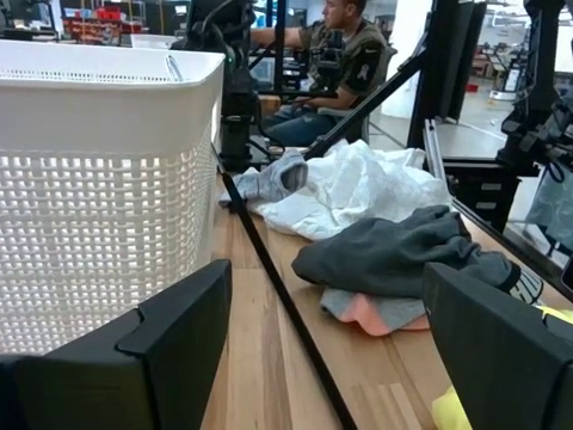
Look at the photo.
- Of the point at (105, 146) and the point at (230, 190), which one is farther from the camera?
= point at (230, 190)
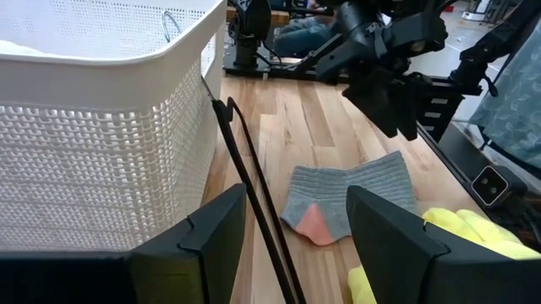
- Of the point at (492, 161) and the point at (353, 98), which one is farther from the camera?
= point at (492, 161)
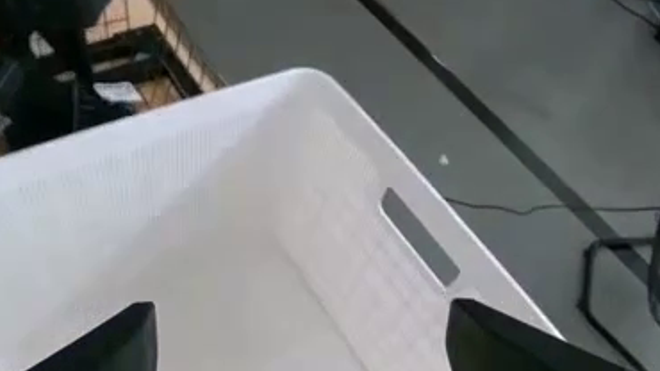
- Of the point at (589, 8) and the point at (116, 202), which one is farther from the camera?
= point at (589, 8)
